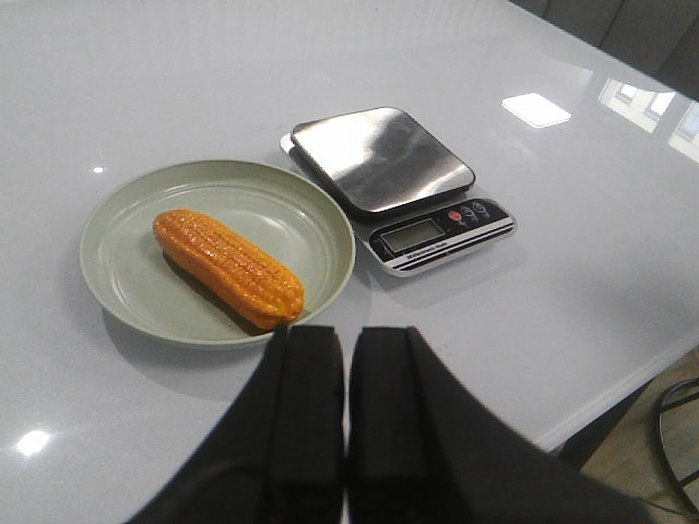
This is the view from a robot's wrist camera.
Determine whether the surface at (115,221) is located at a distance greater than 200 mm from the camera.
yes

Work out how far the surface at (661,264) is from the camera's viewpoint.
503 mm

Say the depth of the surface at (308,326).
110 mm

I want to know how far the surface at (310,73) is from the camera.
680 mm

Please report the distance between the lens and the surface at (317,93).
645 mm

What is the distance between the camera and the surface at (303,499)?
73 mm

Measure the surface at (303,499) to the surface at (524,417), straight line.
327 mm

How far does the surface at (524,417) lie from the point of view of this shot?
363 mm

